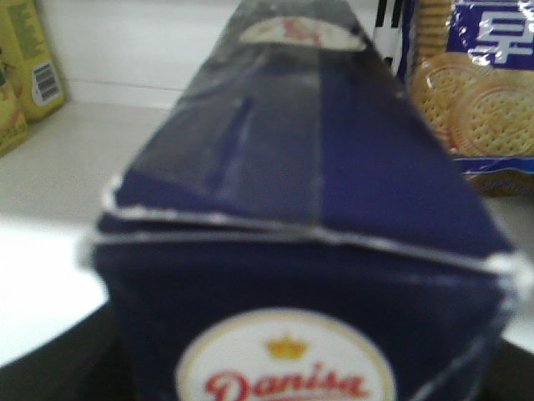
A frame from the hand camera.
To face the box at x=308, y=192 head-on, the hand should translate 0 inches to the right and 2 inches up.
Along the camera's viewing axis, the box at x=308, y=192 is 2 inches out.
